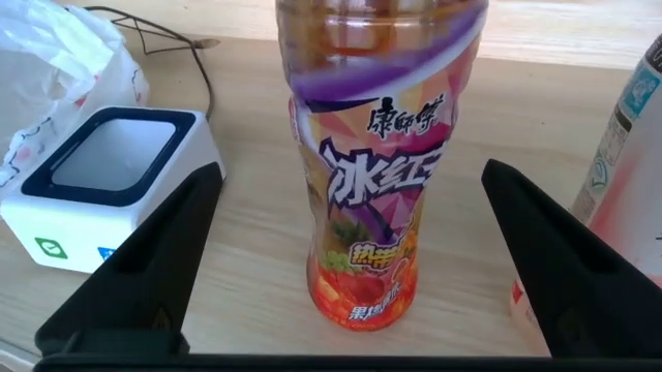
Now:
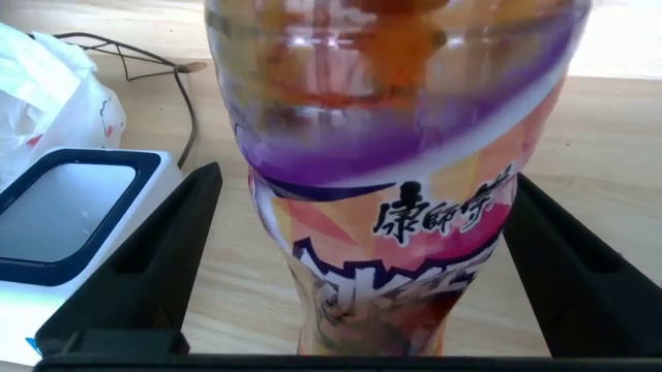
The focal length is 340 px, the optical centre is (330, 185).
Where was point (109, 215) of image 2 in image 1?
[157, 158]
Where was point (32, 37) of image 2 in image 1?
[67, 10]
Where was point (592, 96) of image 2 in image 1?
[568, 83]
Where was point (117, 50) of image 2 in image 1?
[135, 24]
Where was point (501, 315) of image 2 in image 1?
[464, 251]
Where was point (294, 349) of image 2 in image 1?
[303, 268]
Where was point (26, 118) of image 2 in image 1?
[57, 85]
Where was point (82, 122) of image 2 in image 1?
[117, 87]
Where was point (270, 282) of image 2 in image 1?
[281, 223]
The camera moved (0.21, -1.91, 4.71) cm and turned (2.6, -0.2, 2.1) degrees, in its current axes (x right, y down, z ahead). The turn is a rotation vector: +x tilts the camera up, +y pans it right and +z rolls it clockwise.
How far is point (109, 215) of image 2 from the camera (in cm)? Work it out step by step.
Same point in image 1: (157, 158)
Lens distortion: small
Corrected for the turn = (157, 158) rotated by (-2.6, 0.2, -2.1) degrees = (158, 180)
Disparity in x = 158 - 109 = 49 px
Pixels from centre = 158 - 330 = -172 px
Depth = (focal length * move right - pixels from centre * move ahead) / disparity = (340 * 0.21 - (-172) * 4.71) / 49 = (71.4 - (-810.12)) / 49 = 881.52 / 49 = 18.0 cm
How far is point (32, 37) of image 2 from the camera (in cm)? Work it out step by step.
Same point in image 1: (67, 10)
Lens distortion: small
Corrected for the turn = (67, 10) rotated by (-2.6, 0.2, -2.1) degrees = (69, 39)
Disparity in x = 69 - 32 = 37 px
Pixels from centre = 69 - 330 = -261 px
Depth = (focal length * move right - pixels from centre * move ahead) / disparity = (340 * 0.21 - (-261) * 4.71) / 37 = (71.4 - (-1229.31)) / 37 = 1300.71 / 37 = 35.2 cm
